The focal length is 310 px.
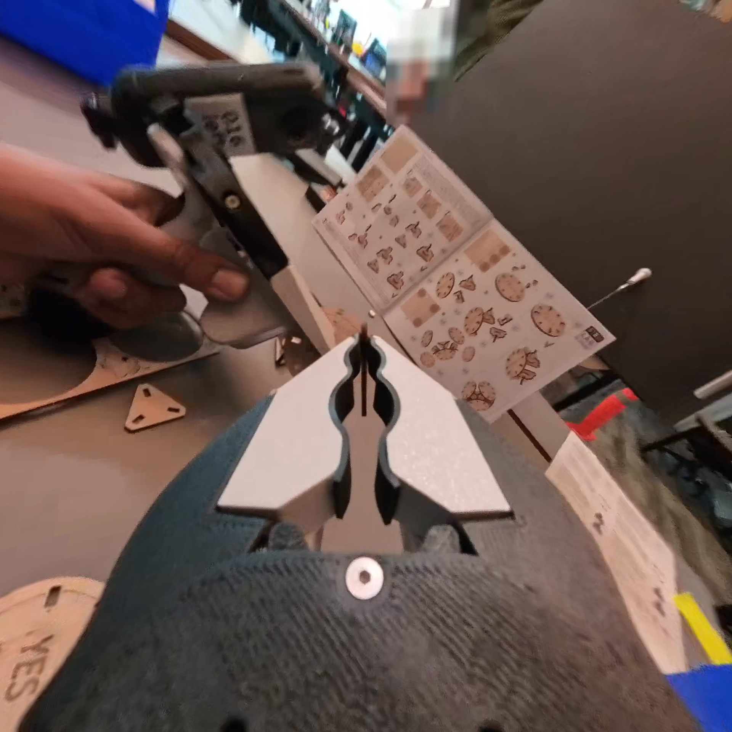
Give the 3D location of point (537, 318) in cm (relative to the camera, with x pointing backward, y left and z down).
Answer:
(-32.4, -18.1, -5.0)

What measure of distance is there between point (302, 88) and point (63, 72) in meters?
0.333

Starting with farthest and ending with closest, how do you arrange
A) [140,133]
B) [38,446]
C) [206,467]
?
[140,133] > [38,446] > [206,467]

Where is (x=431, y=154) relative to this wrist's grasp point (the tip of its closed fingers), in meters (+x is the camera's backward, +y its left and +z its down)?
(-0.217, -0.079, -0.240)

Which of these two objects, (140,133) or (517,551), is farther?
(140,133)

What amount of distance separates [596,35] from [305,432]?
54.3 centimetres

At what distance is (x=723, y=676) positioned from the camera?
0.738 feet

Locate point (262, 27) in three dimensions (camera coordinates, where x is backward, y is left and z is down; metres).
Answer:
(-2.659, 0.896, -2.930)

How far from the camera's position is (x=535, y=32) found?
1.213 ft

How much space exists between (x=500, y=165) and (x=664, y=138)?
0.503 ft

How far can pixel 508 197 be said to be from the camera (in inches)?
14.28

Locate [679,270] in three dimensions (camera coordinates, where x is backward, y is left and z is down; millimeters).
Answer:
(-299, -305, -93)

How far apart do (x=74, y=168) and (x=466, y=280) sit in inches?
12.89

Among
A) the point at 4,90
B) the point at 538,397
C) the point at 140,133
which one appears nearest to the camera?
the point at 140,133

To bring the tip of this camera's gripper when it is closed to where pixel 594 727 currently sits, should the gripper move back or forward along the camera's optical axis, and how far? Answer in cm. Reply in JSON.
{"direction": "back", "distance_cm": 11.6}

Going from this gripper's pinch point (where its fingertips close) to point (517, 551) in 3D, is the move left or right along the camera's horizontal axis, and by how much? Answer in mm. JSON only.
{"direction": "right", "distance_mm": 28}

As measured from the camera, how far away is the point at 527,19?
0.375m

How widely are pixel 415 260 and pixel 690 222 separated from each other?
26.7 centimetres

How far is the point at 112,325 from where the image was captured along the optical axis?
6.75 inches

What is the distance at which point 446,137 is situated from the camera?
0.396 meters

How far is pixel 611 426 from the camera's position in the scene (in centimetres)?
333.9

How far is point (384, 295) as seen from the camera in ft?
1.295

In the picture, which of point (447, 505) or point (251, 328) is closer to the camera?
point (447, 505)

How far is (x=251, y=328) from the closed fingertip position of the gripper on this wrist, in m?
0.064

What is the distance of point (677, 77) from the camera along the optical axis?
31.2cm

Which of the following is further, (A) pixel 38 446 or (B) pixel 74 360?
(B) pixel 74 360

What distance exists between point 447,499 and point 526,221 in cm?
38.5
